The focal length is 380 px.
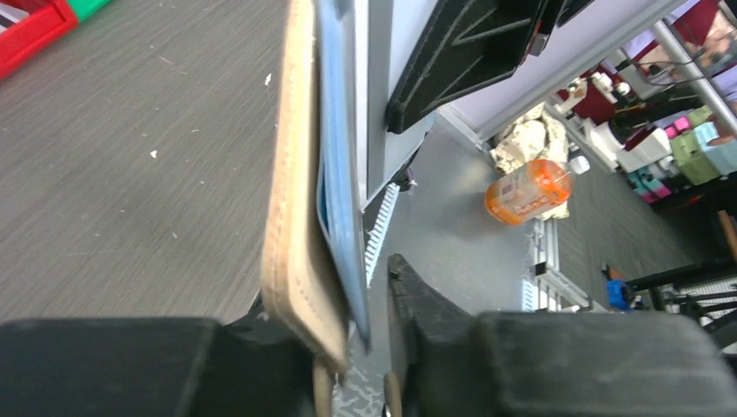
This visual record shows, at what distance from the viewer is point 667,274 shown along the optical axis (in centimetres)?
298.3

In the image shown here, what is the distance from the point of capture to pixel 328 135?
69 millimetres

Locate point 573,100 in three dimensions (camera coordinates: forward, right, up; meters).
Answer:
(1.275, 0.701, 0.378)

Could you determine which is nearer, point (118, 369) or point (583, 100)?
point (118, 369)

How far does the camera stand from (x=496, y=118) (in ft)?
2.893

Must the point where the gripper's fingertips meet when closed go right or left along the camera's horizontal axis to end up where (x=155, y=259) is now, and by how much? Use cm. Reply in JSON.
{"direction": "left", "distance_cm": 22.6}

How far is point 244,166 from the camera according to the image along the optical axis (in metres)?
0.514

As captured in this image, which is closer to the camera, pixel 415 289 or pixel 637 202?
pixel 415 289

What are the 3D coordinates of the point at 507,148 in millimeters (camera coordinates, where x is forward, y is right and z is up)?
(898, 333, 151)

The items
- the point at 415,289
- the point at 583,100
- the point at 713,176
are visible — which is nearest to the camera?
the point at 415,289

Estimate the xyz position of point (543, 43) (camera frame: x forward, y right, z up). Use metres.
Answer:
(0.171, 0.080, 0.077)

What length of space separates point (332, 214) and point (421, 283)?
0.146 ft

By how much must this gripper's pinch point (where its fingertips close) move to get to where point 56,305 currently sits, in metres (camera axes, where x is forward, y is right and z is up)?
(0.189, -0.281, -0.068)

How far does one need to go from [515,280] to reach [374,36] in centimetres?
75.5

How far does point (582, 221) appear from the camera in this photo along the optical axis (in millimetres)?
3101

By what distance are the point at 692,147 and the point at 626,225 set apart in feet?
3.636

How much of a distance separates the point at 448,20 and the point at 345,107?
7.5cm

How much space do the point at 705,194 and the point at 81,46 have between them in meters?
5.160

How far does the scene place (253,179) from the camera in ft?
1.681

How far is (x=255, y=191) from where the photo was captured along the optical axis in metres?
0.507

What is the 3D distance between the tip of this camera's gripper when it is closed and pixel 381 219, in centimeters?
46.9

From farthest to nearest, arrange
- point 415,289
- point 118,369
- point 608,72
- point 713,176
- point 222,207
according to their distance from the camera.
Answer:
point 713,176
point 608,72
point 222,207
point 415,289
point 118,369

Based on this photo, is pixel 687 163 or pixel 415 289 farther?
pixel 687 163

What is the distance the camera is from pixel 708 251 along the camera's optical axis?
494.1 centimetres

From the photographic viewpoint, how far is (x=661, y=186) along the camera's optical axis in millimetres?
3986

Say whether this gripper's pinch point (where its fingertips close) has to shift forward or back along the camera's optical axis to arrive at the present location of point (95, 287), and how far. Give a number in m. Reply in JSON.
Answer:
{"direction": "forward", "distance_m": 0.211}

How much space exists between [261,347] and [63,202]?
1.446ft
